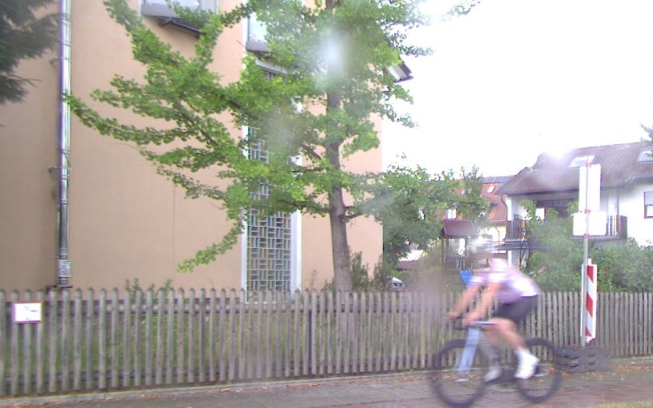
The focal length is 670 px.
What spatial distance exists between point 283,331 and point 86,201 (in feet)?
20.0

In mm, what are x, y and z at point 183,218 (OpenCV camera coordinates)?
(-2980, 326, 14955)

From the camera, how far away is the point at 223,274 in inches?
612

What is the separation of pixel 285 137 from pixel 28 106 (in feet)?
19.8

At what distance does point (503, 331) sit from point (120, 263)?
9.28 metres

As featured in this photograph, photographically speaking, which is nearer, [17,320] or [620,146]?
[17,320]

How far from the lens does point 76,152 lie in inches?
532

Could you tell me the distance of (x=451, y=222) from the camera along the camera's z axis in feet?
87.3

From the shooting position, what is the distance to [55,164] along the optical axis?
12774mm

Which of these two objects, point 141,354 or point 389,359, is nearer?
point 141,354

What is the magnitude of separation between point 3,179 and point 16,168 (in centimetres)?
30

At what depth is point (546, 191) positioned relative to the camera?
121 ft

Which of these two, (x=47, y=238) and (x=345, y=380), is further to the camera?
(x=47, y=238)

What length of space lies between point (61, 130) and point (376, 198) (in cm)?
695

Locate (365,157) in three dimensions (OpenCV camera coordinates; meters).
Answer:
(1.17, -1.27, 19.28)

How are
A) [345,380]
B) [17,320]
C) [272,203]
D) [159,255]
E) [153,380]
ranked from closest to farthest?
[17,320], [153,380], [345,380], [272,203], [159,255]

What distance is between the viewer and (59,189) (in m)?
13.2

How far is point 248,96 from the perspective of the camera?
6.97 metres

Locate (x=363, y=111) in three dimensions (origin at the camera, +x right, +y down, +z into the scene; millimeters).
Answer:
(498, -1122, 8658)

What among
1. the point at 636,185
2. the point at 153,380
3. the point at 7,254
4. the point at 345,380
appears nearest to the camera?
the point at 153,380

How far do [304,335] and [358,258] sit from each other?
10849mm

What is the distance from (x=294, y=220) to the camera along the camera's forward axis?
17170mm

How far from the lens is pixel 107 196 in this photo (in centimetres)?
1382
